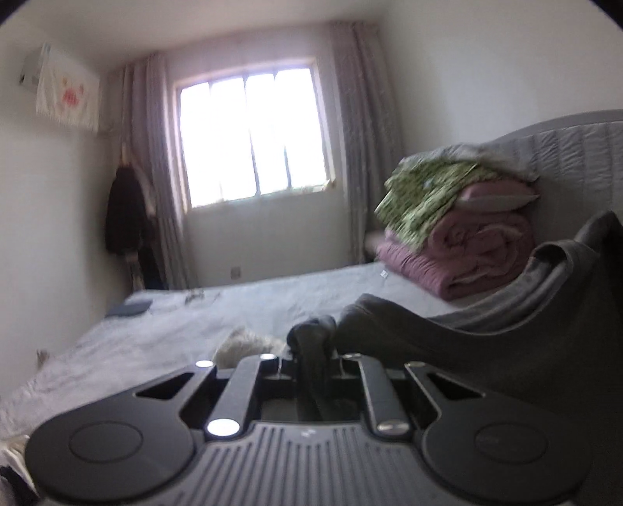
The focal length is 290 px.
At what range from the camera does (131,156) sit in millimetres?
2105

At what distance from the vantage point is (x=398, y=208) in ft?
3.93

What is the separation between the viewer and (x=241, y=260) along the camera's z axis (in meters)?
2.52

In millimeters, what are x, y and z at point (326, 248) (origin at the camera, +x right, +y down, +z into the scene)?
(159, -227, 2535)

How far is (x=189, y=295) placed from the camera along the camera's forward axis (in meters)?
1.43

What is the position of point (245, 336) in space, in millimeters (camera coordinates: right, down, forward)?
(-146, 143, 655)

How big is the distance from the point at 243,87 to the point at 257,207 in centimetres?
121.2

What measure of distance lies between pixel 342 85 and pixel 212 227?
170.9cm

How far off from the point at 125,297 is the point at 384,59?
10.540 ft

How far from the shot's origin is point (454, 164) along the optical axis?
1.00 metres

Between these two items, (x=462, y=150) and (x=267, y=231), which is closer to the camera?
(x=462, y=150)

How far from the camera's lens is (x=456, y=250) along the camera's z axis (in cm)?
93.4

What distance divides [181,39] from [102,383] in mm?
2816

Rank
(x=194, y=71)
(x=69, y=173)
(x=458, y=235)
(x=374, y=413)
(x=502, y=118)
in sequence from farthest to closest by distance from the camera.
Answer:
(x=194, y=71) → (x=69, y=173) → (x=502, y=118) → (x=458, y=235) → (x=374, y=413)

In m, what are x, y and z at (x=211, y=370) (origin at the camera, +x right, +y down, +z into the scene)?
(-0.032, 0.031, 0.088)

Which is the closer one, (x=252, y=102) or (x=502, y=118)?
(x=502, y=118)

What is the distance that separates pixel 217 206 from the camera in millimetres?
2435

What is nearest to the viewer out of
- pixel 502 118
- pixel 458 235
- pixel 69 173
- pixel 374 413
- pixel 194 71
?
pixel 374 413

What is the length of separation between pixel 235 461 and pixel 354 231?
7.843 feet

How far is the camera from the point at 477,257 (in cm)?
92.0

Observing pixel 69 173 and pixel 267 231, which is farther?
pixel 267 231

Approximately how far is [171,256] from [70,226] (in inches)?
37.14

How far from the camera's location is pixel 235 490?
0.139 ft
